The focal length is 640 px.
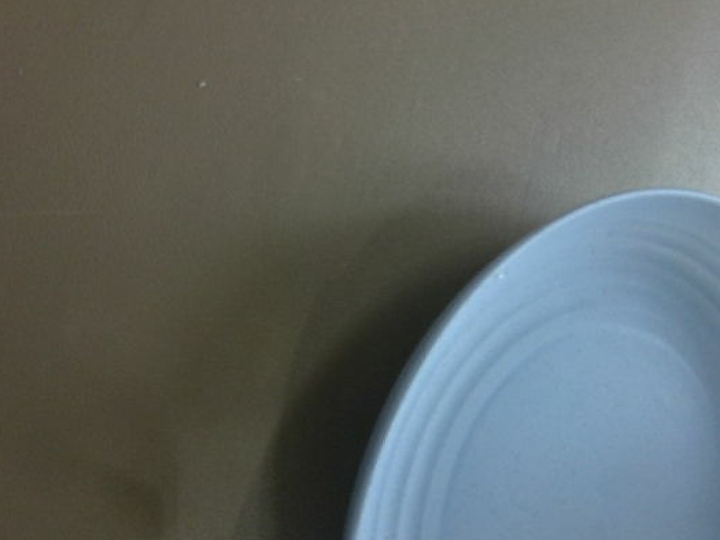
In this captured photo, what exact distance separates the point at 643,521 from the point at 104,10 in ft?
0.768

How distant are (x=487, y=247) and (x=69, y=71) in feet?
0.412

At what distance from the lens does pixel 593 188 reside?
219 mm

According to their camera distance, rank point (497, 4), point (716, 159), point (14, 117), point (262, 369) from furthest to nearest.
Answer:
point (716, 159), point (497, 4), point (262, 369), point (14, 117)

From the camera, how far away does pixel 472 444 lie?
0.189 metres

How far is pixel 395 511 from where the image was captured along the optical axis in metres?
0.172

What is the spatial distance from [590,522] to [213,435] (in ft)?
0.438

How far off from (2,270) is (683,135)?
8.97 inches

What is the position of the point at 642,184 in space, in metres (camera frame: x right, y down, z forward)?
(0.101, -0.031, 0.229)

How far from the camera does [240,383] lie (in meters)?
0.166

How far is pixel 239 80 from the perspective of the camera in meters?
0.164

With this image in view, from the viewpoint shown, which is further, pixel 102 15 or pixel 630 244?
pixel 630 244

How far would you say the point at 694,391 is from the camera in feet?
0.775

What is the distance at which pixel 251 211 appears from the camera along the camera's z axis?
16.6 cm

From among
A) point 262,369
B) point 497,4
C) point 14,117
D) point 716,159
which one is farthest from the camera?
point 716,159

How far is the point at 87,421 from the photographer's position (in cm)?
15.0

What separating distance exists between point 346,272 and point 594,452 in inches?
4.28

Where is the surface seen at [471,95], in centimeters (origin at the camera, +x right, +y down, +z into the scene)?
(3.4, -5.4, 19.6)

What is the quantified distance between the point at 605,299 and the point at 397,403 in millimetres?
86

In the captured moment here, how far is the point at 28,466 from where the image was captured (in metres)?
0.145

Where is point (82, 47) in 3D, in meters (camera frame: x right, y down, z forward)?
(-0.064, -0.052, 0.148)

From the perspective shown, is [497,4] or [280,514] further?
[497,4]
